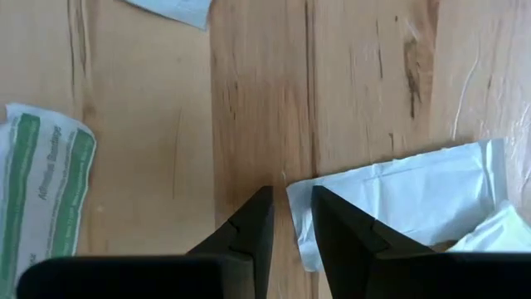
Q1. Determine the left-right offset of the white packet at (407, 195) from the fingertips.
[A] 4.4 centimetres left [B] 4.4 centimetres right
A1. B

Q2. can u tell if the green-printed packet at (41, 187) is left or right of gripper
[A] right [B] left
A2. B

